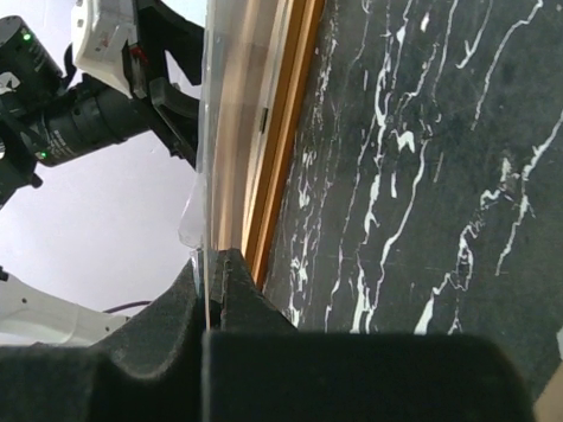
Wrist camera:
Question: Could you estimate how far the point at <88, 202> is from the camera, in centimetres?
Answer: It's 98.6 centimetres away.

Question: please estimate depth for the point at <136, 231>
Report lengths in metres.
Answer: About 1.028 metres from the camera.

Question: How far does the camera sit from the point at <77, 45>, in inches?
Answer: The depth is 13.0 inches.

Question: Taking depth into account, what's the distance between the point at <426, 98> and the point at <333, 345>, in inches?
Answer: approx 7.3 inches

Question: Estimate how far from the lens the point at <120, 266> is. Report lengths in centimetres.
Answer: It's 105.3 centimetres away.

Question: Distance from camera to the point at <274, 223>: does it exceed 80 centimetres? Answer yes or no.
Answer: no

